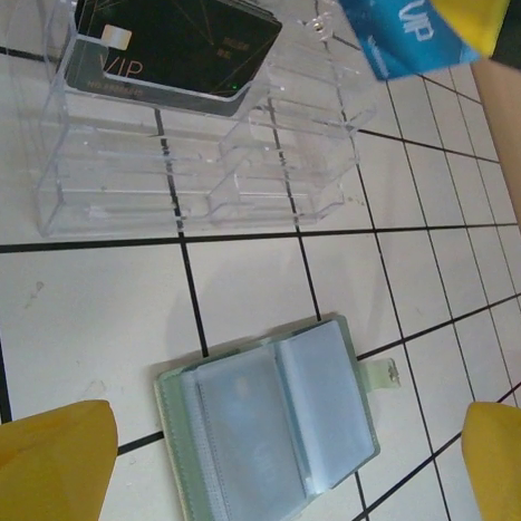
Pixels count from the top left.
For a straight-on approach to the bright blue credit card at (417, 38), what lateral and vertical repositioning does the gripper need first in millimetres? Spell it out. sixty-three millimetres right / seventy-five millimetres up
I'm the arm. In my wrist camera, how far is the black card at (166, 42) above or below where I'm pointing in millimetres? Spell it out. seventy-three millimetres up
Camera view: the black card at (166, 42) left or right of the gripper? left
Along the gripper's forward direction, how far do the fingertips have left to the black card at (166, 42) in millimetres? Spell it out. one hundred thirty-eight millimetres
